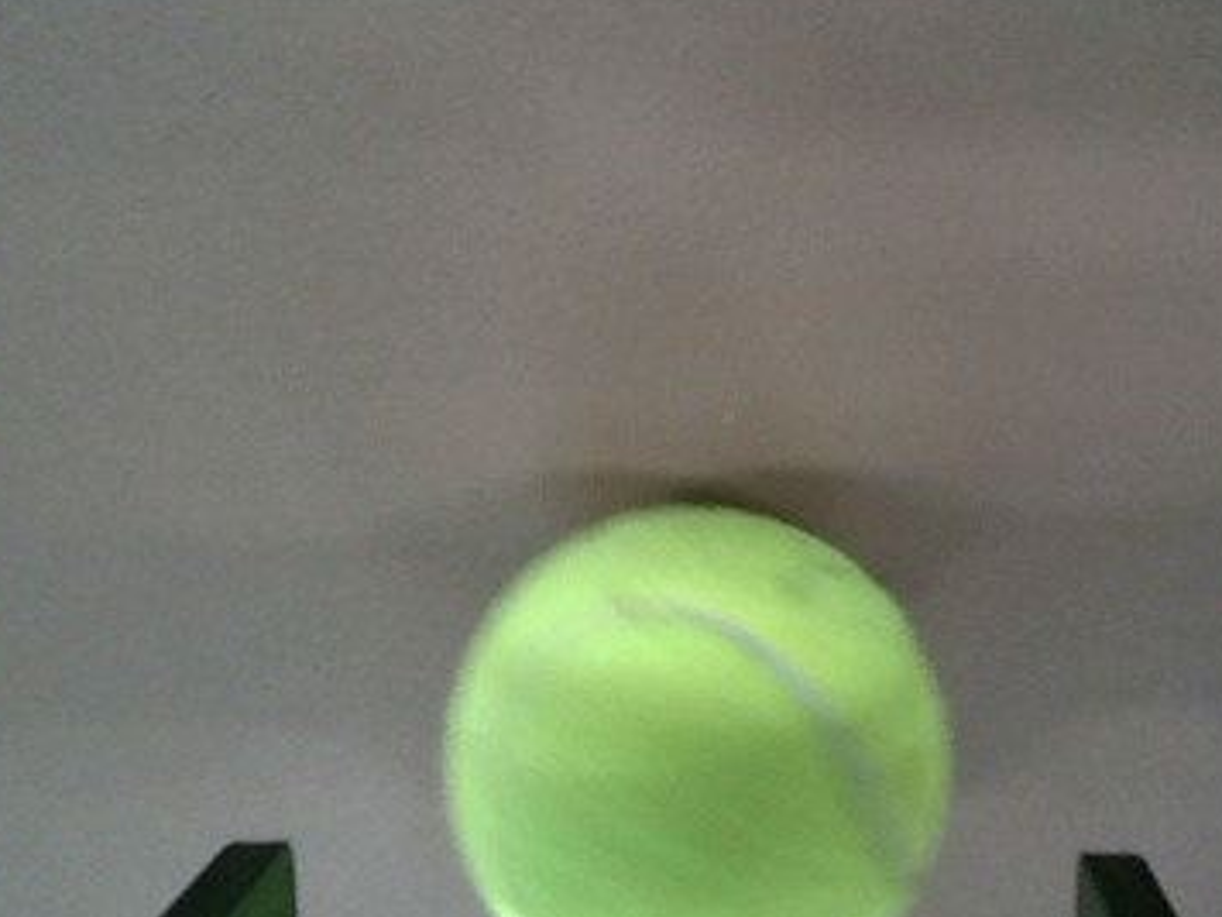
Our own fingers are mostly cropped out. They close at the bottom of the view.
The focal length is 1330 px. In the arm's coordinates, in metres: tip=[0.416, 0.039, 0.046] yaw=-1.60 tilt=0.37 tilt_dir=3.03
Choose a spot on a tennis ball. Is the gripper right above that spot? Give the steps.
Tennis ball: pixel (695, 760)
Going straight down, the gripper lands at: (698, 859)
Offset right in the picture: about 0.000 m
Offset up in the picture: about 0.011 m
Picture right, in the arm's axes = (cos(yaw), sin(yaw)) = (cos(-1.60), sin(-1.60)) = (-0.029, -1.000)
Picture up, in the arm's axes = (-sin(yaw), cos(yaw)) = (1.000, -0.029)
Move = offset right * picture right + offset up * picture up = 0.000 * (-0.029, -1.000) + 0.011 * (1.000, -0.029) = (0.011, 0.000) m
New position = tip + move = (0.416, 0.039) + (0.011, 0.000) = (0.427, 0.039) m
Length of the move = sqrt(0.011^2 + 0.000^2) = 0.011 m
Lined up (within 0.02 m)? 0.011 < 0.02, so yes
